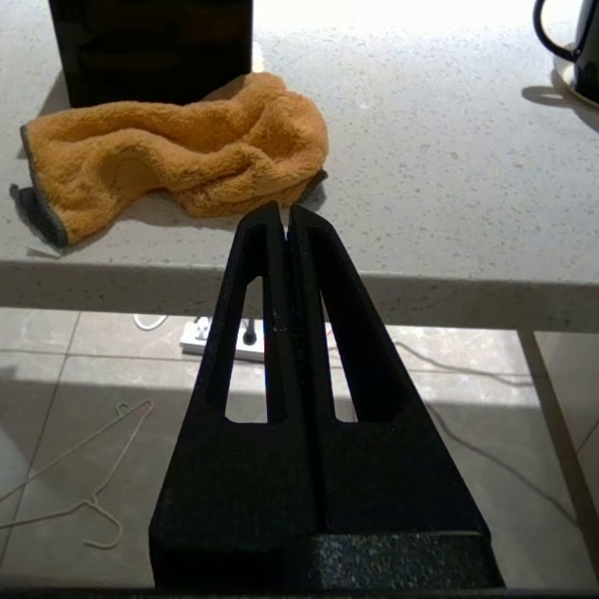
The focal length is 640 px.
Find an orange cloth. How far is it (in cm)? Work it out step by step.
Position in the image: (175, 156)
Edge pixels: (33, 184), (326, 129)
Apparent size = sqrt((326 - 33)^2 + (184 - 129)^2) = 298 px
Physical size ≈ 17.0 cm
Distance = focal length * physical size / apparent size = 640 * 17.0 / 298 = 36.5 cm
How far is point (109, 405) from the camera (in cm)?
142.0
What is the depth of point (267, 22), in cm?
58.2
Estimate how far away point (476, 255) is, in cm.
34.5
